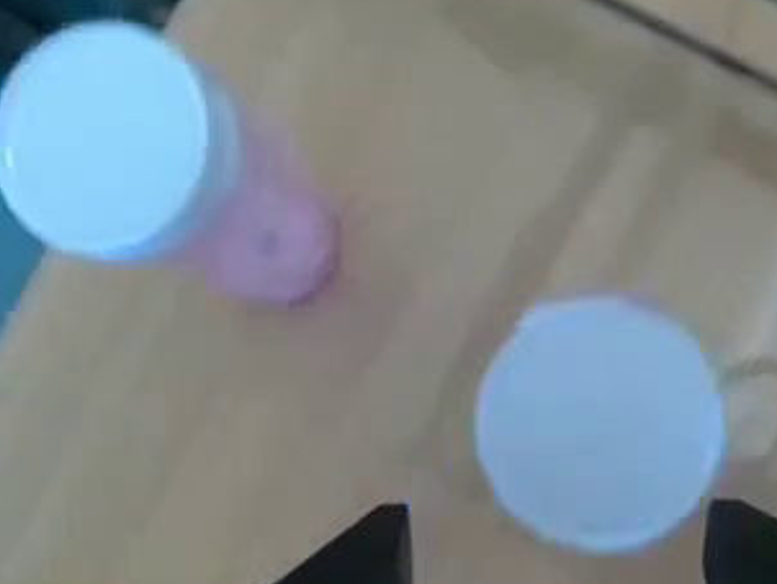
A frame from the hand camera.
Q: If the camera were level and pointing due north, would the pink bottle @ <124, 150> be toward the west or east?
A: west
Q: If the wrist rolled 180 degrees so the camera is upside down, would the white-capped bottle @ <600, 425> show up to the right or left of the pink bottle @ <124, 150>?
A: left
